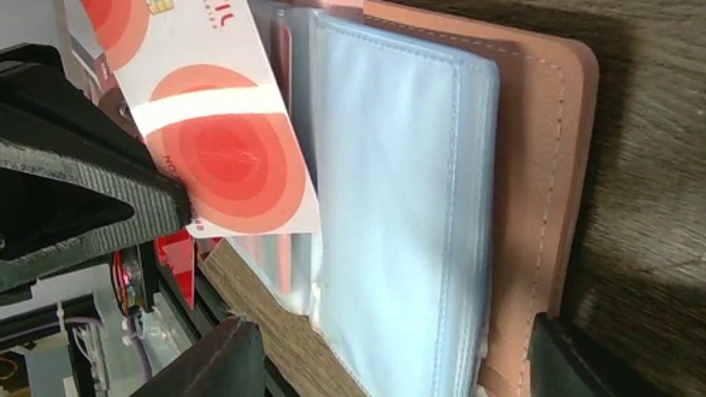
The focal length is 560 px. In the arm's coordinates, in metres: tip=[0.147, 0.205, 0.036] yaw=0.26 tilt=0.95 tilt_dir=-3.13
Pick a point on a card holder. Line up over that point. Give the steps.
Card holder: pixel (394, 111)
Spot straight below the gripper: (470, 318)
Error right in the picture ≈ -0.022 m
Error up in the picture ≈ 0.037 m
Picture right, in the arm's axes = (cos(yaw), sin(yaw)) = (cos(0.26), sin(0.26)) = (0.966, 0.257)
Picture up, in the arm's axes = (-sin(yaw), cos(yaw)) = (-0.257, 0.966)
Move = error right × picture right + error up × picture up = -0.022 × (0.966, 0.257) + 0.037 × (-0.257, 0.966) = (-0.031, 0.030) m
New position = tip + move = (0.147, 0.205) + (-0.031, 0.030) = (0.116, 0.235) m
Length of the move = √((-0.031)² + 0.030²) = 0.043 m
Lined up before moving (within 0.02 m)? 0.043 ≥ 0.02, so no
